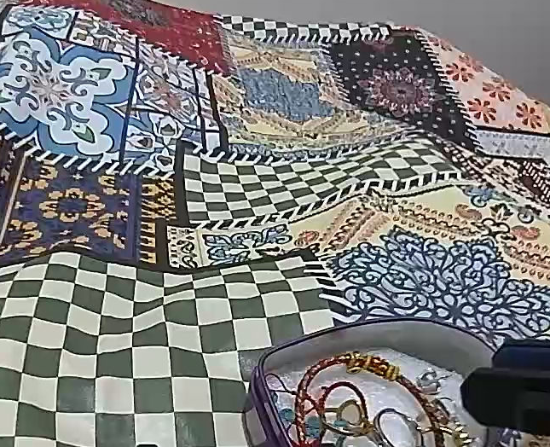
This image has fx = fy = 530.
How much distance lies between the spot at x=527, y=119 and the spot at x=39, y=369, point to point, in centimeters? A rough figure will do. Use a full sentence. The distance from the spot at x=527, y=119 to the spot at x=39, y=369 is 65 cm.
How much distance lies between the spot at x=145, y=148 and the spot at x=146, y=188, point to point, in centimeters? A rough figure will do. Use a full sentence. The distance from the spot at x=145, y=148 to the spot at x=146, y=188 is 5 cm.
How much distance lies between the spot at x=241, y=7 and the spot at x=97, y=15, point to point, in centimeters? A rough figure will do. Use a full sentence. The distance from the spot at x=241, y=7 to the spot at x=97, y=15 is 89 cm.
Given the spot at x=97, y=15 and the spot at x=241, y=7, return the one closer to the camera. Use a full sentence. Of the two, the spot at x=97, y=15 and the spot at x=241, y=7, the one nearest the camera is the spot at x=97, y=15.
